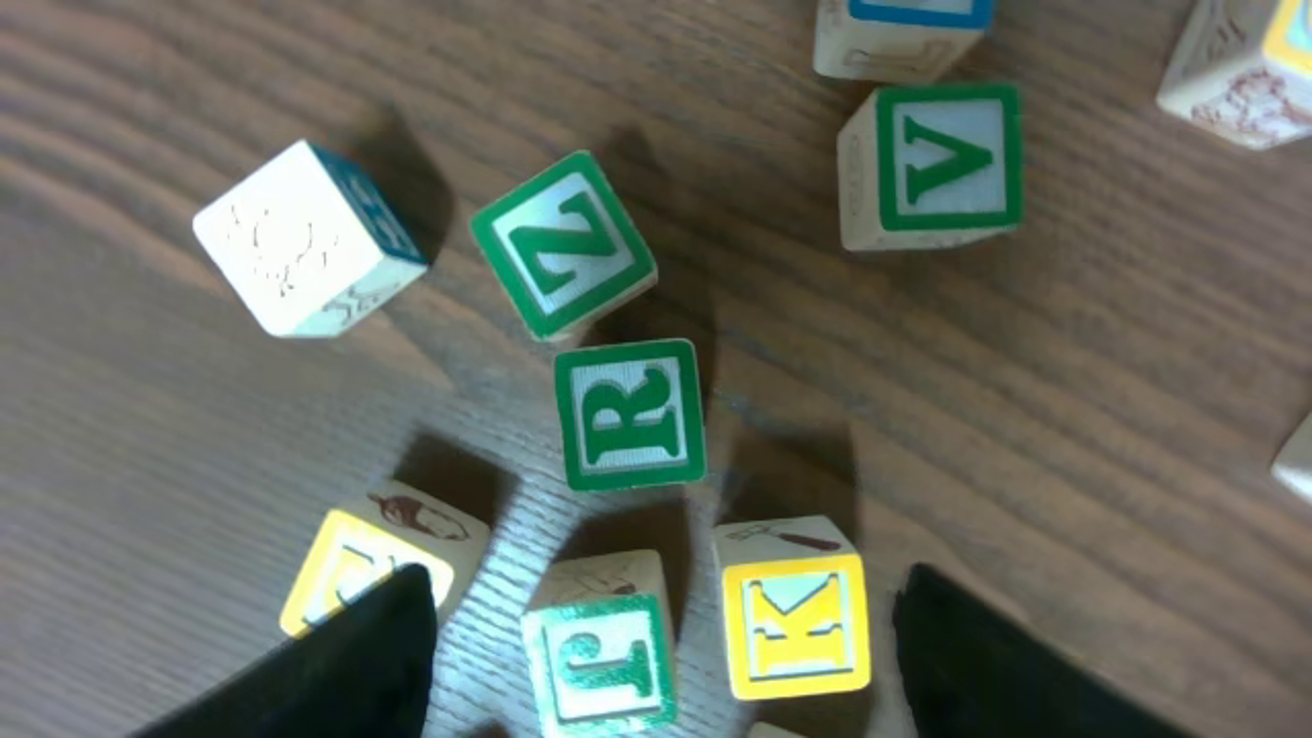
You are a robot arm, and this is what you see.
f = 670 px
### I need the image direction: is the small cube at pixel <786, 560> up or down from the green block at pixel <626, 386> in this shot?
down

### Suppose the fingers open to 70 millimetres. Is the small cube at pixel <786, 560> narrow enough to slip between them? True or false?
true

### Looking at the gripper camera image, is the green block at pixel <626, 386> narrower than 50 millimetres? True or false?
true

